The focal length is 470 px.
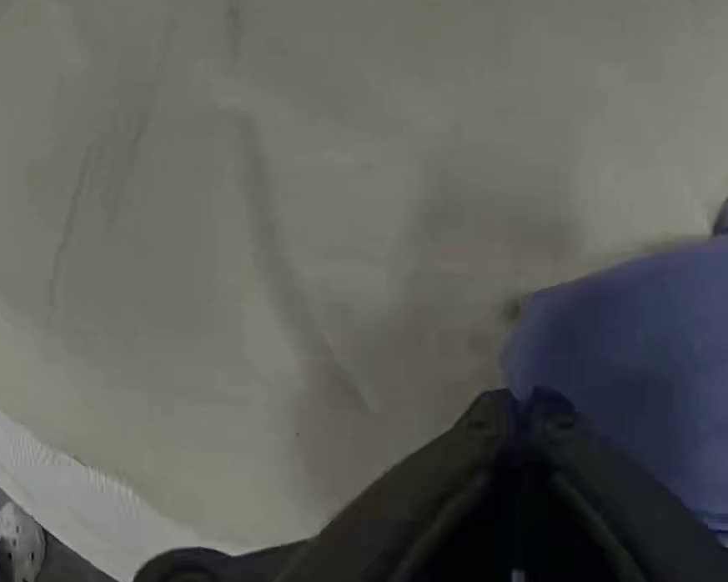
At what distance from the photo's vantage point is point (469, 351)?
0.432 ft

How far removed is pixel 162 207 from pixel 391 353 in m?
0.108

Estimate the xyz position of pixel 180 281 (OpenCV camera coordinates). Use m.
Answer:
(-0.065, -0.001, 0.165)

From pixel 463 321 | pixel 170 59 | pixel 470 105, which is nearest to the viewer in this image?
pixel 463 321

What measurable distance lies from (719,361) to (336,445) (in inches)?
4.84

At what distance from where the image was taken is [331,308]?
0.146m

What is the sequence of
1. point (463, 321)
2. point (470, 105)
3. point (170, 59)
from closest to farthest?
point (463, 321) < point (470, 105) < point (170, 59)

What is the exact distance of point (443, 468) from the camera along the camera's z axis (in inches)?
3.38

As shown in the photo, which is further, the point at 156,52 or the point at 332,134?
the point at 156,52

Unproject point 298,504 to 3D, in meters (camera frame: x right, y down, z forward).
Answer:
(-0.022, 0.061, 0.132)

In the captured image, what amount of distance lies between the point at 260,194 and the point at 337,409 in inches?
3.08

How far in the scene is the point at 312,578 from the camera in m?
0.061

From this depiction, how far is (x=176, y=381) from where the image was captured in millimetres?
154

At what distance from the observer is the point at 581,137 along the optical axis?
14.2cm

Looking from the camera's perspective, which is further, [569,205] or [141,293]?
[141,293]

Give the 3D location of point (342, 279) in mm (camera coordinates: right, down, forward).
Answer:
(-7, -3, 148)

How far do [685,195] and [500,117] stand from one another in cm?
7.0

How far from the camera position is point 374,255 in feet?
0.484

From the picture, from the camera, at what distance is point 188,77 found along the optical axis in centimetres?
20.1

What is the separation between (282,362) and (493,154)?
9.5 cm

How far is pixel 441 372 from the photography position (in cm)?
13.2

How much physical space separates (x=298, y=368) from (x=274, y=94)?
108 millimetres

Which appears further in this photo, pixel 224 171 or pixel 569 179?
pixel 224 171
